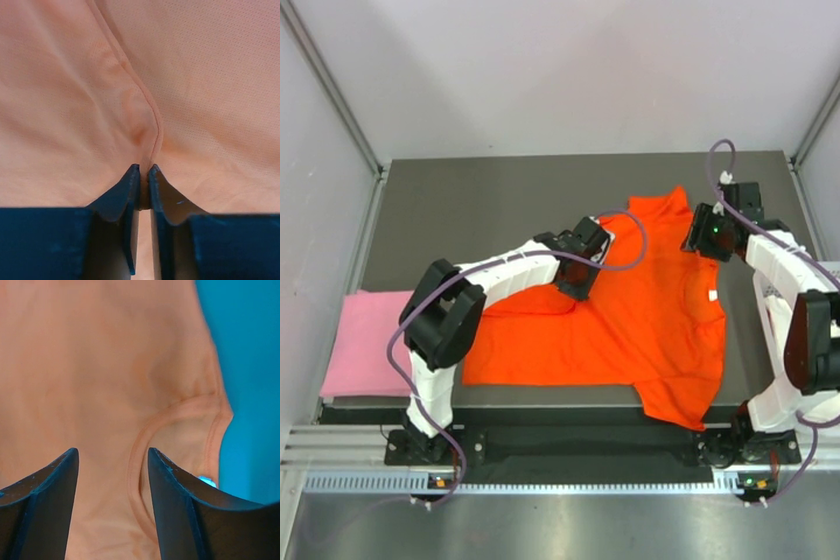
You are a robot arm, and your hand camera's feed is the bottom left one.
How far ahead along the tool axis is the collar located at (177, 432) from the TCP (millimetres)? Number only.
50
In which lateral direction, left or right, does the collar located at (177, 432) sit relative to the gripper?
right
